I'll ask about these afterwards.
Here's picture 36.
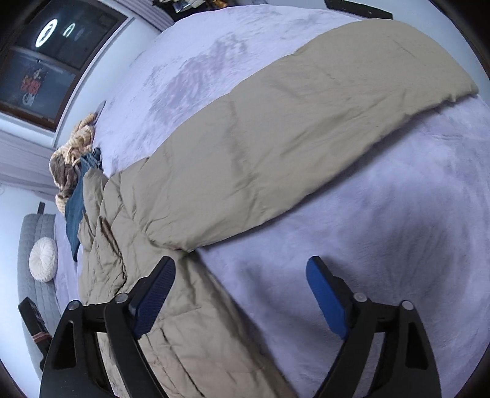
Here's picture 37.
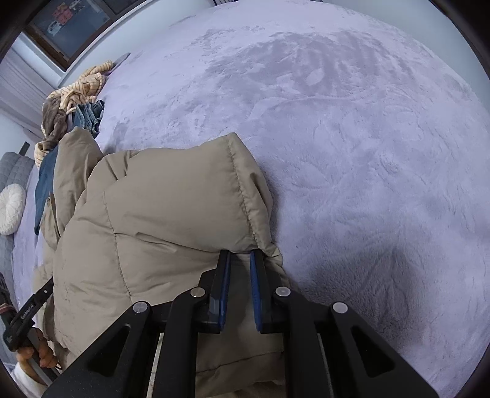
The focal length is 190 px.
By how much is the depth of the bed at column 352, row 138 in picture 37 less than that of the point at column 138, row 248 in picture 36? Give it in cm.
11.0 cm
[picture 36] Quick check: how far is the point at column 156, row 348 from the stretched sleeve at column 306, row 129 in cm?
about 27.8 cm
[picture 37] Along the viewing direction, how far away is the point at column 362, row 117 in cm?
about 11.6 cm
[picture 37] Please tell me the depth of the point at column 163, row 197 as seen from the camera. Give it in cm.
about 10.6 cm
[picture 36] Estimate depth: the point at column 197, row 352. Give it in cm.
about 13.7 cm
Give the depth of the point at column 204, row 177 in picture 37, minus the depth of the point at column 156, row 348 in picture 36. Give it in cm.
-6.1 cm
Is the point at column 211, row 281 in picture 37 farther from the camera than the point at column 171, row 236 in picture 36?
no
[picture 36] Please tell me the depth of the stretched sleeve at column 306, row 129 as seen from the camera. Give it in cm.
about 12.9 cm
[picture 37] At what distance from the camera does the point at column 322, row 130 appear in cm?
about 12.8 cm
